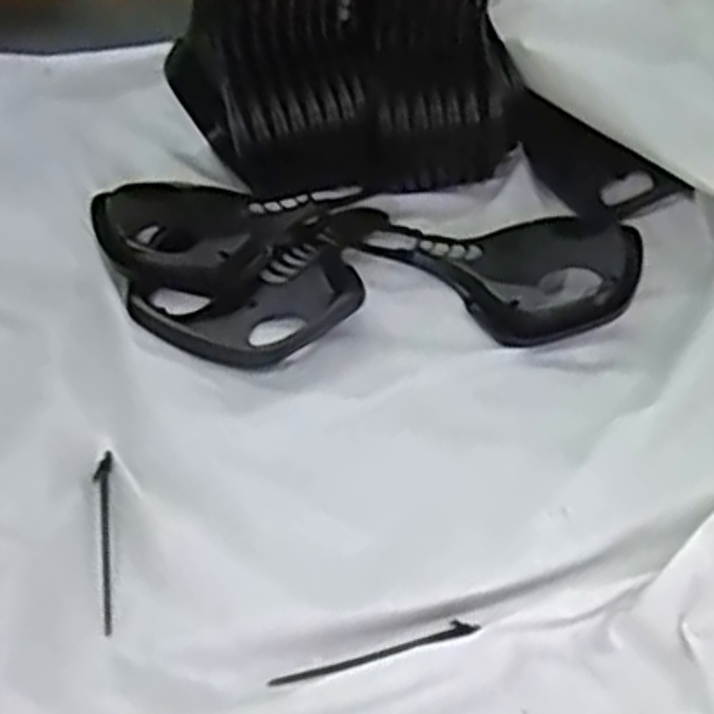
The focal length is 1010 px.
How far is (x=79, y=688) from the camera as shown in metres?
0.473

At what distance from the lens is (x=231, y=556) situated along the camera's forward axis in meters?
0.555

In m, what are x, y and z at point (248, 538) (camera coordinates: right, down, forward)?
(-0.060, 0.100, 0.565)

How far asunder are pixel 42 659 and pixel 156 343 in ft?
0.869

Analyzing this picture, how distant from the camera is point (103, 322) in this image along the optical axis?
2.314 feet

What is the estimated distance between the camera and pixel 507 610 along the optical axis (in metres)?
0.542

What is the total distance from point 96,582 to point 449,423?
0.760 feet

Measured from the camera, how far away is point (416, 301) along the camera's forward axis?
749 millimetres

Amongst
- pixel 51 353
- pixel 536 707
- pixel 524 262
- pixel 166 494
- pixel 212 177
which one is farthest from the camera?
pixel 212 177

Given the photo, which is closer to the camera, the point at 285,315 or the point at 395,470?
the point at 395,470

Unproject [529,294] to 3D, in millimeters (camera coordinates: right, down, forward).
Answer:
(124, -45, 722)

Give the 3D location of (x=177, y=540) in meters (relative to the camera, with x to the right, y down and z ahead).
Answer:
(-0.098, 0.100, 0.557)

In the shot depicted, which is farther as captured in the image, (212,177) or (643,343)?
(212,177)

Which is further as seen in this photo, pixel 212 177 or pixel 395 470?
pixel 212 177

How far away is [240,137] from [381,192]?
0.137 meters

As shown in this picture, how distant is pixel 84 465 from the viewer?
1.913ft

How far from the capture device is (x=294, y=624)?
0.530 m

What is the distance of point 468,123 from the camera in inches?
33.29

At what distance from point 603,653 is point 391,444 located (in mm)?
171

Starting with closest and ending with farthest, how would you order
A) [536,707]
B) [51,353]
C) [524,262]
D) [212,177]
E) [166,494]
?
[536,707]
[166,494]
[51,353]
[524,262]
[212,177]

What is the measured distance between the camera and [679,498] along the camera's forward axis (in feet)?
1.914

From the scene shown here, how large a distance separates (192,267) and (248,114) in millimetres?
144

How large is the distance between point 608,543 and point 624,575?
0.020 meters
